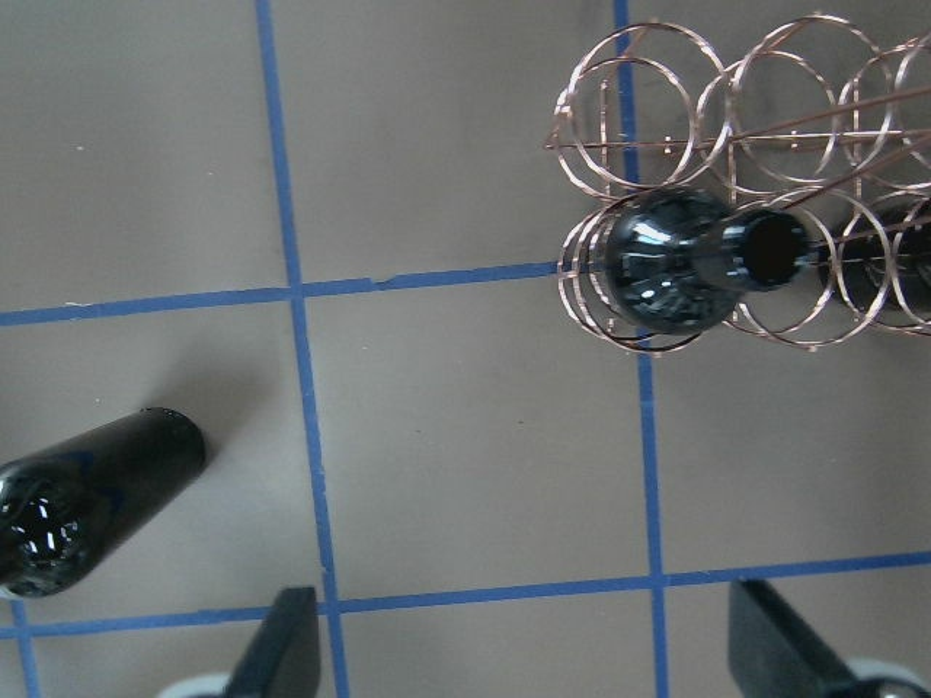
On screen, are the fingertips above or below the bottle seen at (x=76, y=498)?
below
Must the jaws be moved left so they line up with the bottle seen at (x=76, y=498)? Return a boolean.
true
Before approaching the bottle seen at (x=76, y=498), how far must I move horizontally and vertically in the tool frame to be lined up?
left: 8.4 inches and down: 1.3 inches
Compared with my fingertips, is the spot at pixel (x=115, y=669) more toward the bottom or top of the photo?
bottom
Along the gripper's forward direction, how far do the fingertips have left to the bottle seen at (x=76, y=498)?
~7.1 inches
